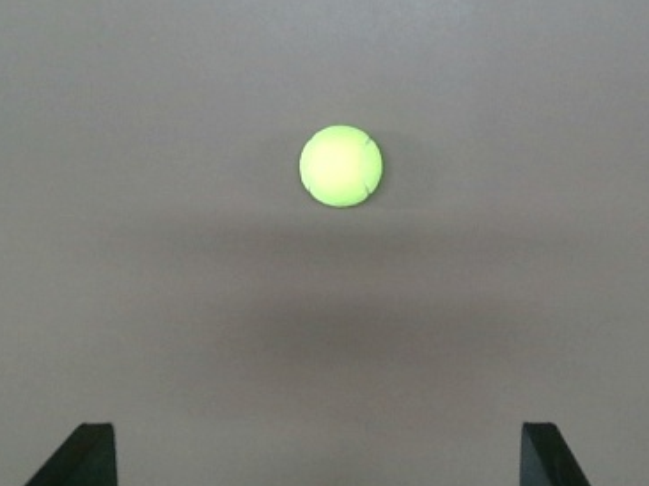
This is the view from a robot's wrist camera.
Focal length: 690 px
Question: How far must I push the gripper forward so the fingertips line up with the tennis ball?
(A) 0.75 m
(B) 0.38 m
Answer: B

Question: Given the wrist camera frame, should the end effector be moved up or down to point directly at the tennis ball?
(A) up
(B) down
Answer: A

